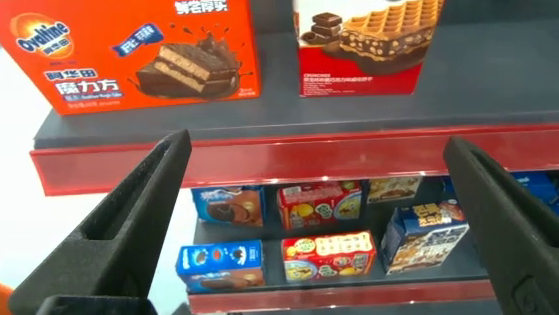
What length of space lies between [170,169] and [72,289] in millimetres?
48

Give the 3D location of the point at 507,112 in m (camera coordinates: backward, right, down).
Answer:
(-0.251, 0.176, -0.035)

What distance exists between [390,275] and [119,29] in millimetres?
490

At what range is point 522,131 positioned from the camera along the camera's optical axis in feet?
0.81

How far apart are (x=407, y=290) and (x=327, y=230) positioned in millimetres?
157

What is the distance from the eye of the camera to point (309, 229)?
0.58 metres

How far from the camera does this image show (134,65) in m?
0.24

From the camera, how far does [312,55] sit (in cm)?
23.5

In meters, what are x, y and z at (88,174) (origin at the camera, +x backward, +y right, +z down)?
(-0.257, -0.146, 0.013)

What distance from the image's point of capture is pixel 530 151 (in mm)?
249

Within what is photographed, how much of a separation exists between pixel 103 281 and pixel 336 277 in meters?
0.49

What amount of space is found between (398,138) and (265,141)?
0.322 ft

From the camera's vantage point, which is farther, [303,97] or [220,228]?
[220,228]

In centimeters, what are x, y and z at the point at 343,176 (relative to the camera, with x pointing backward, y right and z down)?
(-25.2, 4.9, 1.4)

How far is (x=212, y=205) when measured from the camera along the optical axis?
1.831 ft

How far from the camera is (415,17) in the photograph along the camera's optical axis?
0.703 feet

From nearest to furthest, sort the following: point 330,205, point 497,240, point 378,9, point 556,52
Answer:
point 497,240, point 378,9, point 556,52, point 330,205

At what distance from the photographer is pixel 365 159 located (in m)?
0.25

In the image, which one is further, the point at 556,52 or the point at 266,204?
the point at 266,204

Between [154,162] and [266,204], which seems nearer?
[154,162]

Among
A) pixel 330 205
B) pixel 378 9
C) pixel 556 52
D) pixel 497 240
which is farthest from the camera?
pixel 330 205

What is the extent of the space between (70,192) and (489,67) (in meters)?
0.36

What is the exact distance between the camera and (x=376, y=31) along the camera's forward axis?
22.1 cm
